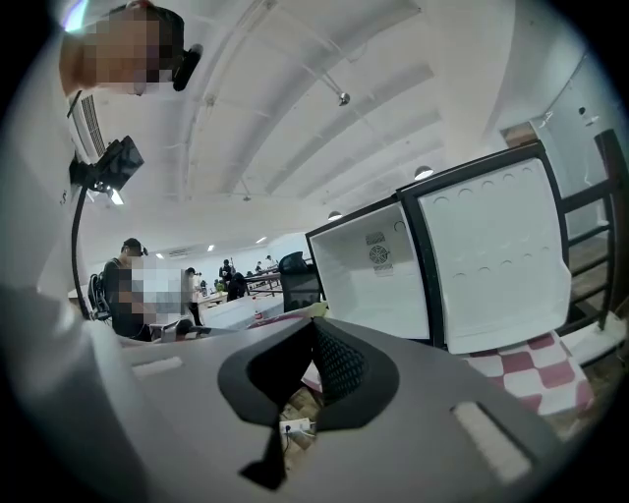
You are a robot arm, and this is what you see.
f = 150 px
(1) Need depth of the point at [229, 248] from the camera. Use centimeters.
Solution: 473.8 cm
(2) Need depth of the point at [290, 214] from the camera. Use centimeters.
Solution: 526.3 cm
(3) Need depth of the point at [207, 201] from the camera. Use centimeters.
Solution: 384.6 cm
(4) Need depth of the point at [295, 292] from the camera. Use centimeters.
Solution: 134.8 cm
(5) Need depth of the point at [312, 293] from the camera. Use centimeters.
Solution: 120.9 cm
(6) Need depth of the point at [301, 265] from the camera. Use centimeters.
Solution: 127.8 cm
